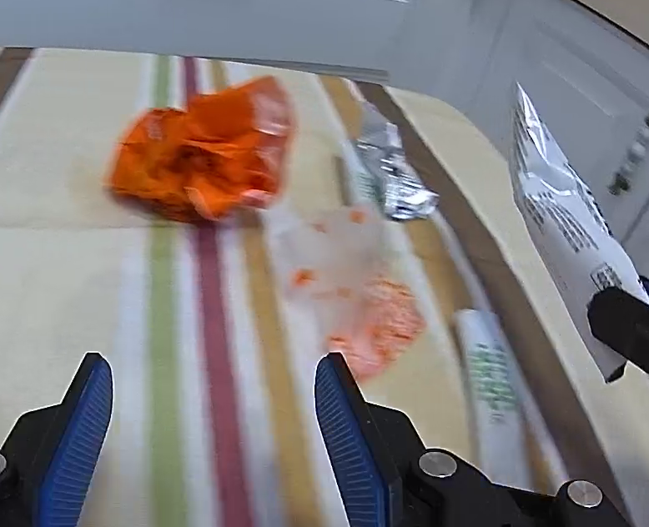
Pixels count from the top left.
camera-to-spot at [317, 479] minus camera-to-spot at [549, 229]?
about -2.4cm
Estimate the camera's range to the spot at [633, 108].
about 51.2cm
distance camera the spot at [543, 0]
about 59.9cm
